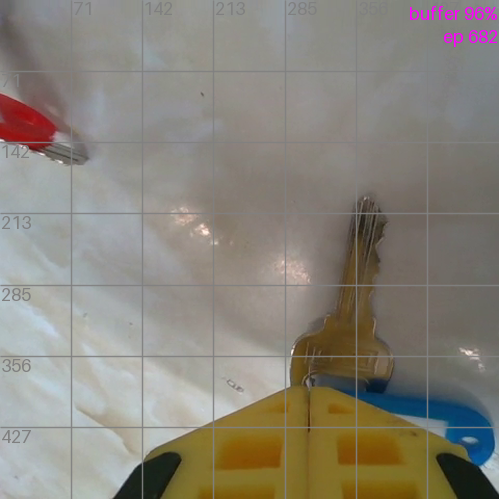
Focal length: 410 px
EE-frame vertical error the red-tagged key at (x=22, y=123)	5.9 centimetres up
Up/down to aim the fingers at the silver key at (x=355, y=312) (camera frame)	up
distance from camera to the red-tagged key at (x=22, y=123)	9.6 centimetres
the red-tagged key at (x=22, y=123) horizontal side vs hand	left
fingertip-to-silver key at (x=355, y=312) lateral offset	1.1 centimetres right
